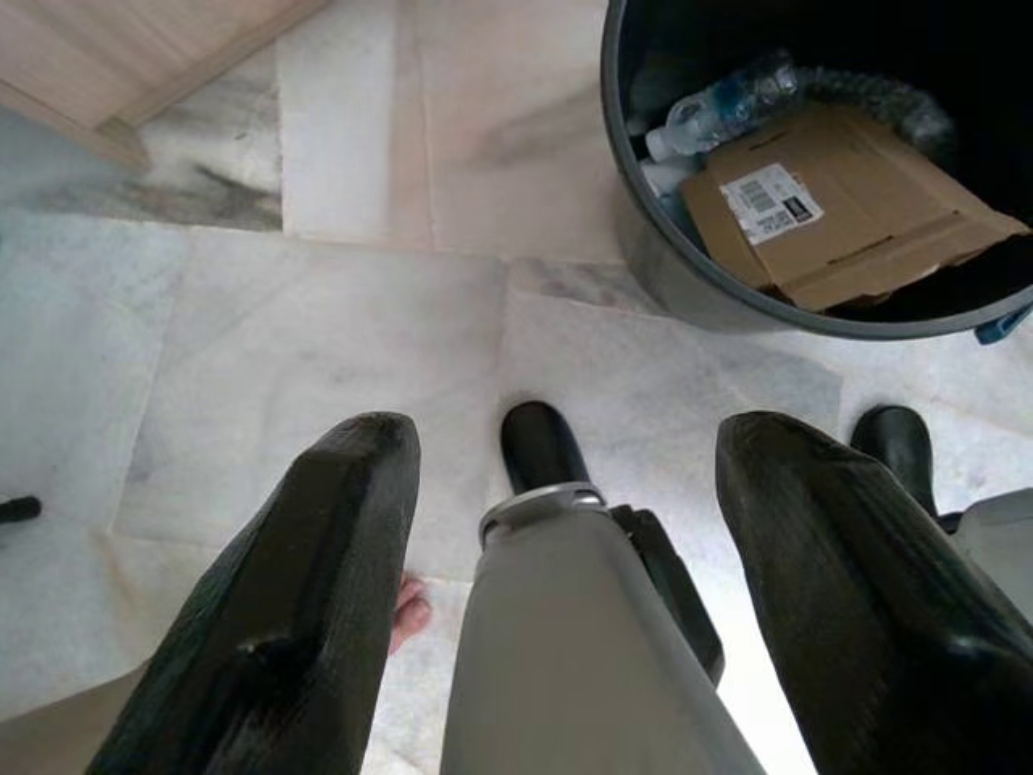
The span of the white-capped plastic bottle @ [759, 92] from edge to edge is 0.047 m.
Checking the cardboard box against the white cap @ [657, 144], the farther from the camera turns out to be the white cap.
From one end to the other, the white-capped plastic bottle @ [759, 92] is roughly 0.140 m.
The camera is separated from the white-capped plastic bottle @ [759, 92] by 0.540 m.
